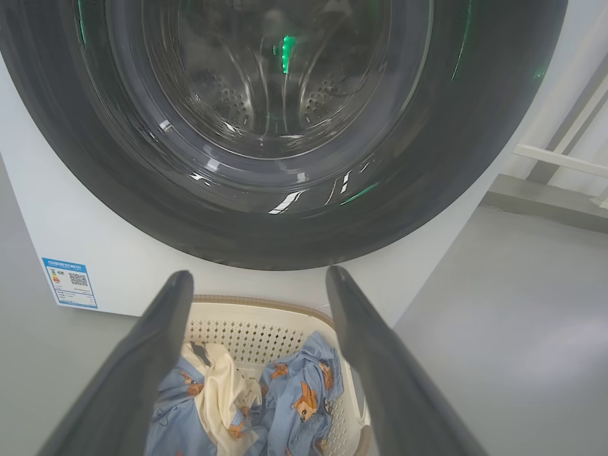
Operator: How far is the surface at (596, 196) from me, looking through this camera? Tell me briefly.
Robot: The range from the camera to the surface at (596, 196) is 1551 millimetres.
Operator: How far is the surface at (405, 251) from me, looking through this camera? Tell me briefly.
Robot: The range from the camera to the surface at (405, 251) is 460 millimetres.
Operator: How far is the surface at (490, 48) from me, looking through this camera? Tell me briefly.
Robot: The range from the camera to the surface at (490, 48) is 284 millimetres.
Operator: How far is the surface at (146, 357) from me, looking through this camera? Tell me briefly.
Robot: The range from the camera to the surface at (146, 357) is 67 millimetres.
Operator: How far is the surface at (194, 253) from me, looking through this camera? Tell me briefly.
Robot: The range from the camera to the surface at (194, 253) is 388 millimetres.
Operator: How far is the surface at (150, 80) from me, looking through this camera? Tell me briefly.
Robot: The range from the camera to the surface at (150, 80) is 330 millimetres.
